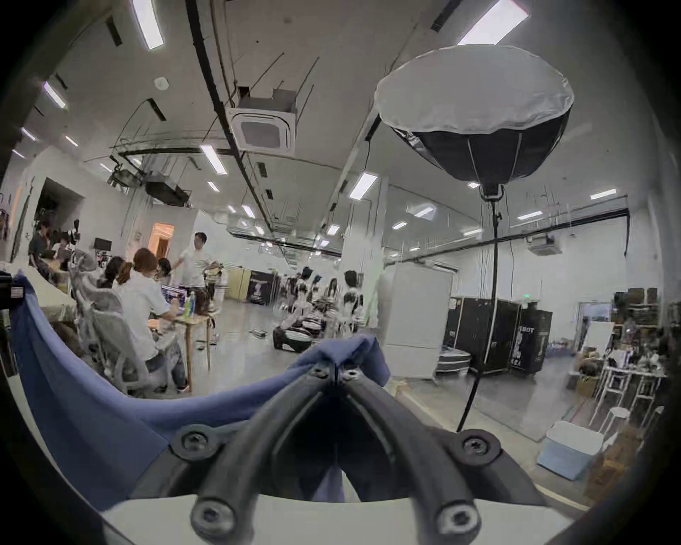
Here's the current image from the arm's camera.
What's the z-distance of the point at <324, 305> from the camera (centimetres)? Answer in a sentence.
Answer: The point at <324, 305> is at a depth of 263.9 cm.
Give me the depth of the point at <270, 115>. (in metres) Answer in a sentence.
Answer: The distance between the lens and the point at <270, 115> is 2.001 m.
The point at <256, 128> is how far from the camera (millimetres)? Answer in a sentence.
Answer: Measured from the camera, the point at <256, 128> is 2226 mm away.
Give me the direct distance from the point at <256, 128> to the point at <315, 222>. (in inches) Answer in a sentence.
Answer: The point at <256, 128> and the point at <315, 222> sit about 226.6 in from each other.
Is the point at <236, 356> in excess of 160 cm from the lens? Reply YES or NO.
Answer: YES
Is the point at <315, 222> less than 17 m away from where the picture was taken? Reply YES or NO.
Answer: YES
